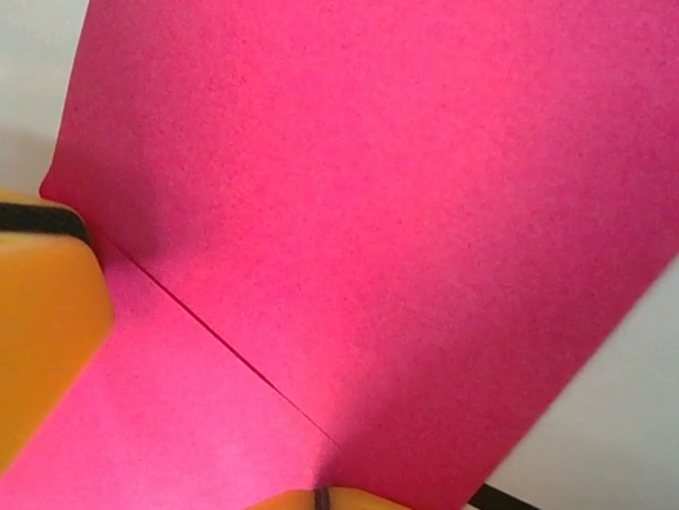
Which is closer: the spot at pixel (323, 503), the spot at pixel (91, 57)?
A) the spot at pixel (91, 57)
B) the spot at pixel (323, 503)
B
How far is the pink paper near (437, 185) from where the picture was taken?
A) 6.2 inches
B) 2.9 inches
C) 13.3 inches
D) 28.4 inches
B
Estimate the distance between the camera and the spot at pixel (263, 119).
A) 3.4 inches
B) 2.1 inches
A
